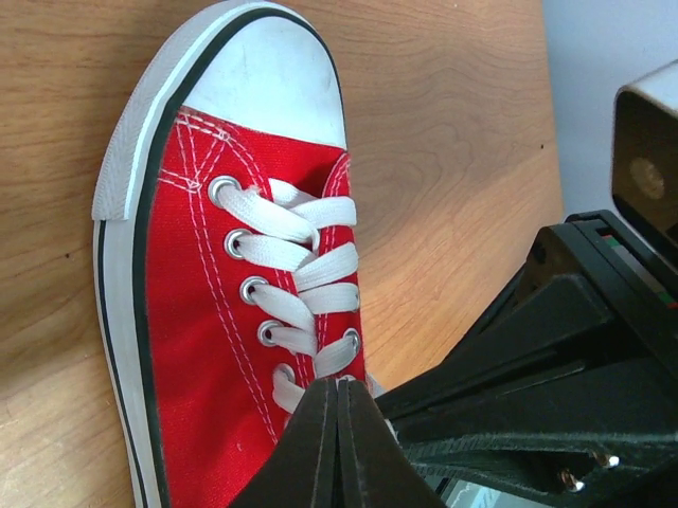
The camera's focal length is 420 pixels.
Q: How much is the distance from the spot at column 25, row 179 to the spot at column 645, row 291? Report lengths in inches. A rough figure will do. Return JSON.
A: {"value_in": 7}
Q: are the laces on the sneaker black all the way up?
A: No, the laces in view are white.
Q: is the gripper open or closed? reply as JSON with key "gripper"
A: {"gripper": "closed"}
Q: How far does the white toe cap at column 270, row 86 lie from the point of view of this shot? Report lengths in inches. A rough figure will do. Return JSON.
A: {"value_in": 5}
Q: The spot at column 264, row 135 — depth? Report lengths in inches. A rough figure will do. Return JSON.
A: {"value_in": 5}
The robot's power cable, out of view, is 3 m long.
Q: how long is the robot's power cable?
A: The power cable is 3 m long.
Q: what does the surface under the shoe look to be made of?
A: wood or wood-look laminate
